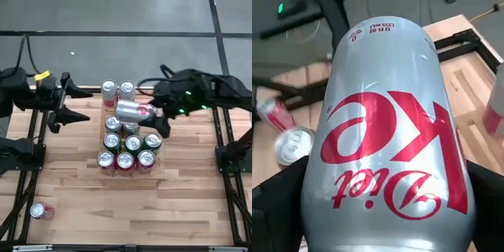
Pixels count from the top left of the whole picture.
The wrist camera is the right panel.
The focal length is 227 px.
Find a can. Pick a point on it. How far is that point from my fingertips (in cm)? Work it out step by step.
Where the fingertips would meet: at (386, 164), depth ~ 10.9 cm
Can: at (388, 133), depth ~ 7.4 cm
Ahead = object depth - fingertip depth = 7.4 - 10.9 = -3.5 cm
Right of the fingertips ~ -0.3 cm
Down from the fingertips ~ -1.6 cm
Total distance = sqrt(ahead**2 + right**2 + down**2) = sqrt((-3.5)**2 + (-0.3)**2 + (-1.6)**2) = 3.9 cm
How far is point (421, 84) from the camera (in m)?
0.09
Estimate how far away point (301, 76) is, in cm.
79.4
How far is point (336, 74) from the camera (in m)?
0.10
